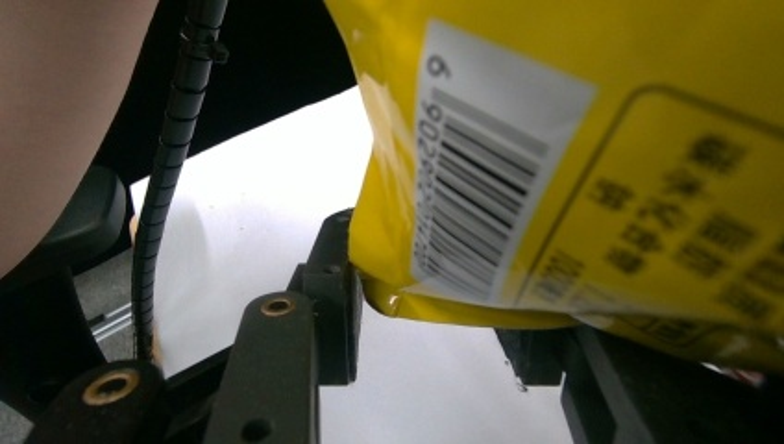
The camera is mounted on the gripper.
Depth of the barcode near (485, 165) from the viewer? 50 mm
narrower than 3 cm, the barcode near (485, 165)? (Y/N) Y
